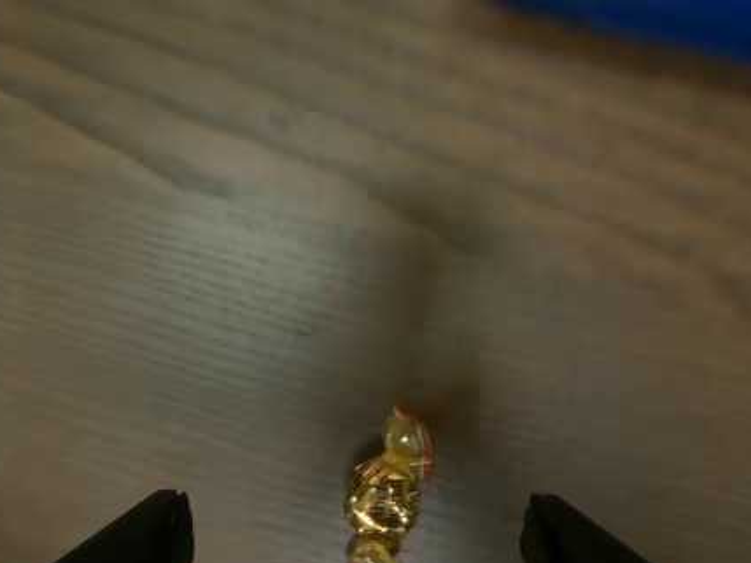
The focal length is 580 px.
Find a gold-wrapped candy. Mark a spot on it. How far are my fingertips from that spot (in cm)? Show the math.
Where the fingertips would meet: at (366, 496), depth ≈ 9.9 cm
Gold-wrapped candy: at (393, 474), depth ≈ 16.4 cm
Forward = object depth - fingertip depth = 16.4 - 9.9 = 6.5 cm
Right of the fingertips ≈ 0.8 cm
Down from the fingertips ≈ 1.4 cm
Straight-line distance = √(forward² + right² + down²) = √(6.5² + 0.8² + 1.4²) = 6.7 cm
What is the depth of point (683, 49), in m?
0.17
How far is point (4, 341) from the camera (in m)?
0.18
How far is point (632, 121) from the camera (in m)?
0.17
